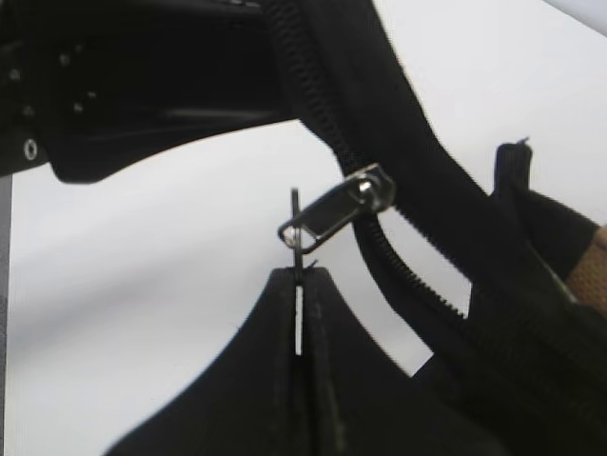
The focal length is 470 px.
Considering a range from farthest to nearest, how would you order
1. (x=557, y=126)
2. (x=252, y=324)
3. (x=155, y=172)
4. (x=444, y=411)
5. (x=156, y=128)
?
(x=155, y=172) → (x=557, y=126) → (x=156, y=128) → (x=252, y=324) → (x=444, y=411)

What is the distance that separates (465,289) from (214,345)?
17.4 cm

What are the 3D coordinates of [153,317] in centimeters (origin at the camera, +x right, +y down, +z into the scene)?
(-11.0, 6.6, 34.8)

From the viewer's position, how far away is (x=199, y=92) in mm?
109

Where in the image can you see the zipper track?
(398,257)

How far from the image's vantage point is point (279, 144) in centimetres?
40.8

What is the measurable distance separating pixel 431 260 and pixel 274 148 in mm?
166

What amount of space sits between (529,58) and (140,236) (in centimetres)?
36.5

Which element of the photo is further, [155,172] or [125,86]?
[155,172]

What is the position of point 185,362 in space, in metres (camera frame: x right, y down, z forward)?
(-0.081, 0.091, 0.323)

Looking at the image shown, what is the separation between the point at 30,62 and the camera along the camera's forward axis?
0.327ft

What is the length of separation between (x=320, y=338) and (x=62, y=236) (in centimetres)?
39.9

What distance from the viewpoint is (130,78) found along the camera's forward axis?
0.106 metres

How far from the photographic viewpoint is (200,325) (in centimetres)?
33.5

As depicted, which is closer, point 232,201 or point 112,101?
point 112,101

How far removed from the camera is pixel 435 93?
16.03 inches

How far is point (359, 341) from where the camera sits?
0.085 meters

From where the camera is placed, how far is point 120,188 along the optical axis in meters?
0.434
